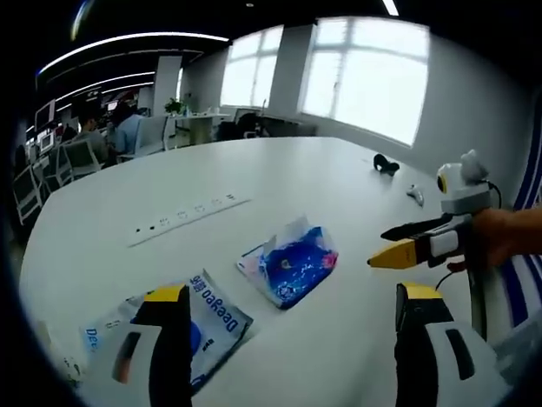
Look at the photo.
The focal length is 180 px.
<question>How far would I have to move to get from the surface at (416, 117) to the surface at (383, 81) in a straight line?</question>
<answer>2.0 feet</answer>
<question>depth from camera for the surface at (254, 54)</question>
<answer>9.2 feet</answer>
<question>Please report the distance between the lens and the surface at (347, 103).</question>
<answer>6.9 feet</answer>
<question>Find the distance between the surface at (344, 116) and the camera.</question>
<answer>7.2 feet</answer>
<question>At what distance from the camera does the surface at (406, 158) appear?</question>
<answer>5.6 feet</answer>
